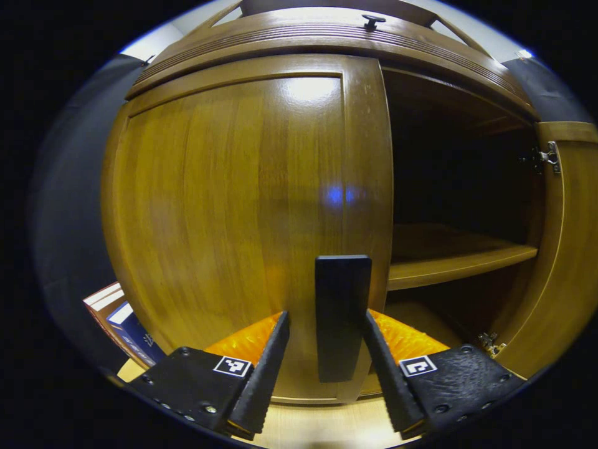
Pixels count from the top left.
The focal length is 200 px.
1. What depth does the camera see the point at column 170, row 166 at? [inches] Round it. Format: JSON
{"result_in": 5}
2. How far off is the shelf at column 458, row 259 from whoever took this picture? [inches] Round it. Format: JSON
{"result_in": 6}
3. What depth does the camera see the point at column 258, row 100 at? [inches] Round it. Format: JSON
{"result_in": 4}
